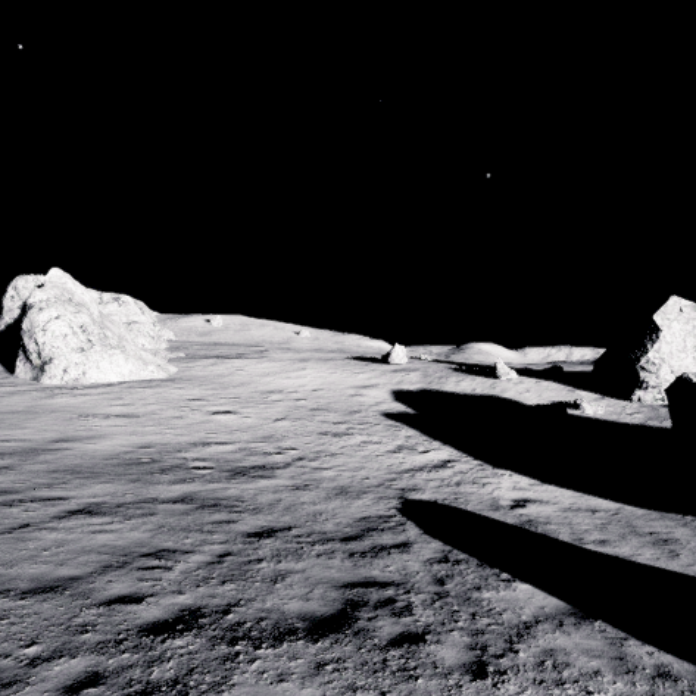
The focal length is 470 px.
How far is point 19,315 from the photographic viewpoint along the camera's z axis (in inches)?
1566

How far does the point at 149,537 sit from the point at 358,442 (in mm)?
13107

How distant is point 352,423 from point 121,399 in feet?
40.3

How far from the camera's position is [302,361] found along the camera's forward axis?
41.0m

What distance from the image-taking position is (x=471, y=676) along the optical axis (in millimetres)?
5785

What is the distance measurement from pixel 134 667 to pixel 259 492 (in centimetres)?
835

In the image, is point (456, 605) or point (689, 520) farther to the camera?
point (689, 520)

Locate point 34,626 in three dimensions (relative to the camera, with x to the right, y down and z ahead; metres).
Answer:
(-3.90, 3.50, 6.13)

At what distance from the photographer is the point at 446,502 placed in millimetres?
14689

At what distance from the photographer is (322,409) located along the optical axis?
27447 mm

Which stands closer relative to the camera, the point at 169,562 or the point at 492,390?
the point at 169,562

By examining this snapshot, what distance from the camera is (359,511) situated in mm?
13023

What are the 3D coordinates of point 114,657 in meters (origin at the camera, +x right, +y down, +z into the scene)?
(-2.69, 3.59, 5.63)

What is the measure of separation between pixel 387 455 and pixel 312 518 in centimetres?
862

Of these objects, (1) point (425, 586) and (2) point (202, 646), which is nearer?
(2) point (202, 646)

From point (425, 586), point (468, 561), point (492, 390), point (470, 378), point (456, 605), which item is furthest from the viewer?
point (470, 378)

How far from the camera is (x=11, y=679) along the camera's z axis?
5.09 meters

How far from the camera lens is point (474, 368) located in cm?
4111

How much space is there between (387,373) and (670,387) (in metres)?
22.0

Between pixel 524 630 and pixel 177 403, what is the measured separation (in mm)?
21854

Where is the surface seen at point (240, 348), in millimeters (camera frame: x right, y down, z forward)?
(-10534, 119, 47522)

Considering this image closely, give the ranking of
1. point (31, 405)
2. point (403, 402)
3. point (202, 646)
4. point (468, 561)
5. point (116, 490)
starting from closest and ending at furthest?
1. point (202, 646)
2. point (468, 561)
3. point (116, 490)
4. point (31, 405)
5. point (403, 402)

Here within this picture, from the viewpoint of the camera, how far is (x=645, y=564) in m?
10.7
